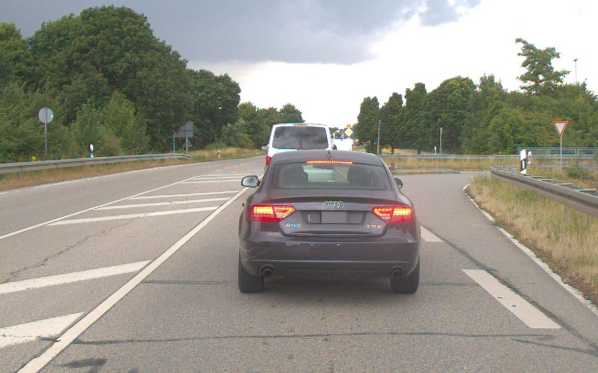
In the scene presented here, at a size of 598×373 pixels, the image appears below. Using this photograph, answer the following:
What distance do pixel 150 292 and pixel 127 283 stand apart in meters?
0.57

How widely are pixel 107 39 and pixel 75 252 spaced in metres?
58.8

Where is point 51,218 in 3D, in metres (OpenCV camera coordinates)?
(-4.74, 0.58, 16.36)

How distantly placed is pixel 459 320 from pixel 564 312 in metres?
1.06

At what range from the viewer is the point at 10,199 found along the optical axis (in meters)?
21.7

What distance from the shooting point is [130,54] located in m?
66.9

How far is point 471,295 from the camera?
8438mm

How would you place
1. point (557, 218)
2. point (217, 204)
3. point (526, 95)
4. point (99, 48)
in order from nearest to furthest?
point (557, 218)
point (217, 204)
point (99, 48)
point (526, 95)

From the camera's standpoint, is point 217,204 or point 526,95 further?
point 526,95

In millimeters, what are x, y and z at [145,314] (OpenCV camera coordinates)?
(-1341, 1067, 7499)

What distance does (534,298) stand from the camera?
8.27m

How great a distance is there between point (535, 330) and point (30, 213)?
12.9 meters

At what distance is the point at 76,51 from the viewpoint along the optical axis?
68.1 meters

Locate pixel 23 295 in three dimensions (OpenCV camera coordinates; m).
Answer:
(-2.67, 1.01, 8.33)

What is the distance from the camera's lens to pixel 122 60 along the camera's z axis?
6682 cm

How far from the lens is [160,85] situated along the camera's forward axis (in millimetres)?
65577

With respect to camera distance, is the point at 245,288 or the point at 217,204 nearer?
the point at 245,288

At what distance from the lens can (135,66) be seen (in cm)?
6633

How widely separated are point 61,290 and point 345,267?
301 centimetres

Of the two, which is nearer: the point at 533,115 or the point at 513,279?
the point at 513,279

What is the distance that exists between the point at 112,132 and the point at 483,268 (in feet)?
150

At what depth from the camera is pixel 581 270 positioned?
9.58 meters

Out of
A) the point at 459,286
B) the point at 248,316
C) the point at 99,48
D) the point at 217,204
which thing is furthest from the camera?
the point at 99,48
